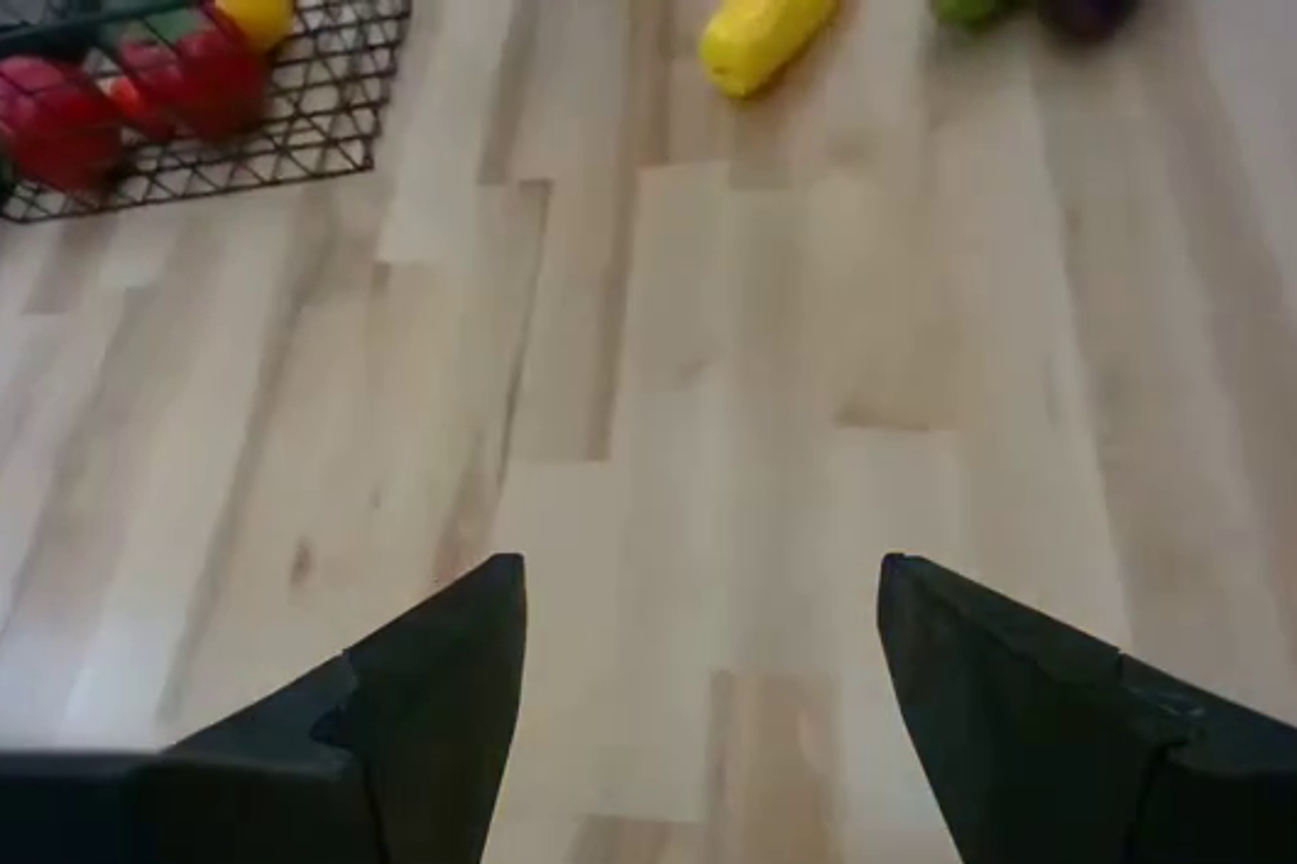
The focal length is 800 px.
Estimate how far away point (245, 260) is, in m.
0.416
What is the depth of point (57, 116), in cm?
42.6
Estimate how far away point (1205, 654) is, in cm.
24.2
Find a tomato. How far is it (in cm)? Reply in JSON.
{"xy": [52, 113], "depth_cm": 42.4}
